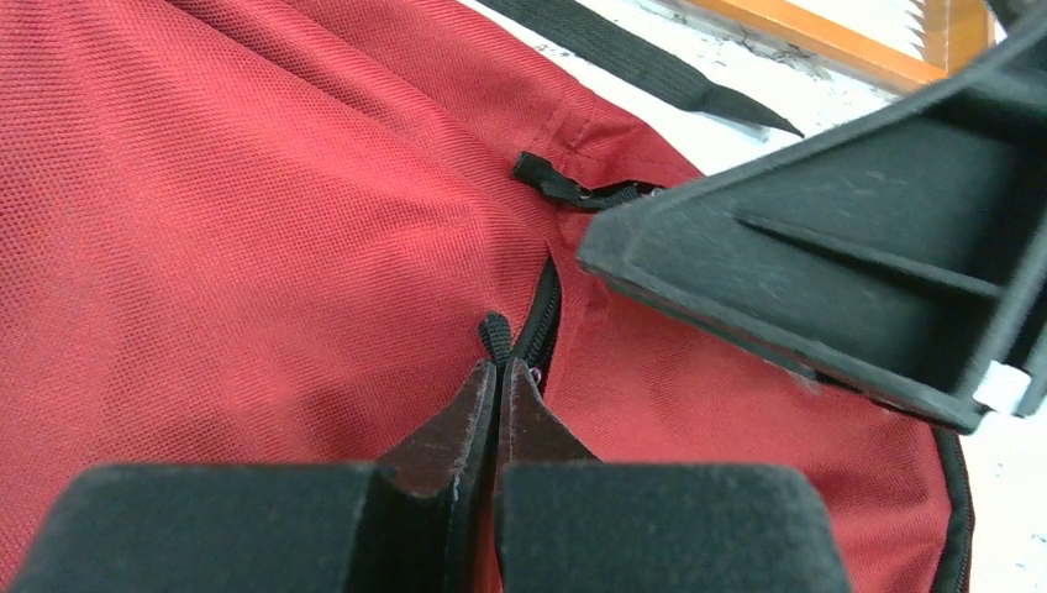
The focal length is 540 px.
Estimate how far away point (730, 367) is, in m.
0.216
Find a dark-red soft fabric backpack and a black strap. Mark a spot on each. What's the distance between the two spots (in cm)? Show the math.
Dark-red soft fabric backpack: pixel (274, 227), depth ≈ 15.6 cm
Black strap: pixel (622, 61), depth ≈ 26.8 cm
Gap in the image plane ≈ 15.8 cm
Depth gap = 26.8 − 15.6 = 11.2 cm
Distance = √(gap in the image plane² + depth gap²) = √(15.8² + 11.2²) = 19.4 cm
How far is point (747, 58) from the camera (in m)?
0.309
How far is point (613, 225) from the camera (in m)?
0.125
